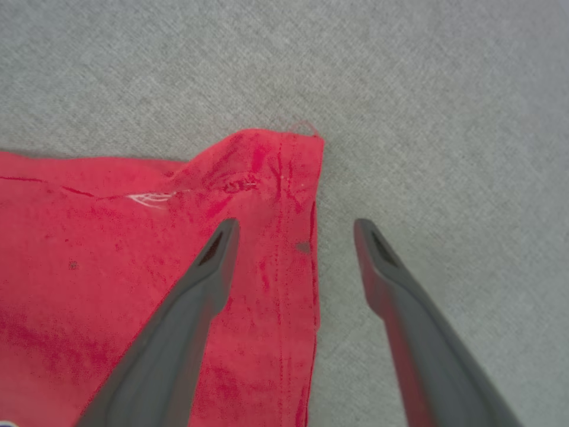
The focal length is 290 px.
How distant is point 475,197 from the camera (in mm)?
162

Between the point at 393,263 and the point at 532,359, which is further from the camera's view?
the point at 532,359

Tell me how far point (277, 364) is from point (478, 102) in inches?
7.18

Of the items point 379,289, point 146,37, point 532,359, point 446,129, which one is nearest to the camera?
point 379,289

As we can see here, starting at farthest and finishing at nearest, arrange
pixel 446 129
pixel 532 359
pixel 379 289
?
1. pixel 532 359
2. pixel 446 129
3. pixel 379 289

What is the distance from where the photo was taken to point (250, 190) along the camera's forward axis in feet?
0.45

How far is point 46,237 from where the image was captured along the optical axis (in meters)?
0.14

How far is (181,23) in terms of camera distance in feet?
0.42

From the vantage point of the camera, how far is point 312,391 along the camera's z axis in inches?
6.60

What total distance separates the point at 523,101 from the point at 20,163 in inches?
10.42

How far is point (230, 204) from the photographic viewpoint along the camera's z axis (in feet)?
0.46

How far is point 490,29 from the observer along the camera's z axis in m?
0.15

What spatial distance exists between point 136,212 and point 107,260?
2.8 cm

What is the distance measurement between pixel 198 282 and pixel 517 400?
9.65 inches

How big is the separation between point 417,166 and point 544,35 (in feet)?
0.39

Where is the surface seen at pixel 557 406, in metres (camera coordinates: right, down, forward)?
(0.204, 0.145, 0.201)

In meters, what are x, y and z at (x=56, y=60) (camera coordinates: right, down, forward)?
(-0.100, -0.068, 0.125)

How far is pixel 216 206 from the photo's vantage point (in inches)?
5.46

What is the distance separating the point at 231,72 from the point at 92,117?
0.216 ft

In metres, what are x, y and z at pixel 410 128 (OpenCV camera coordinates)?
(0.067, -0.045, 0.151)

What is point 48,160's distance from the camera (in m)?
0.13

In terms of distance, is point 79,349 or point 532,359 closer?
point 79,349

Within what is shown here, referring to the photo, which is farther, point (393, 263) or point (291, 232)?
point (291, 232)
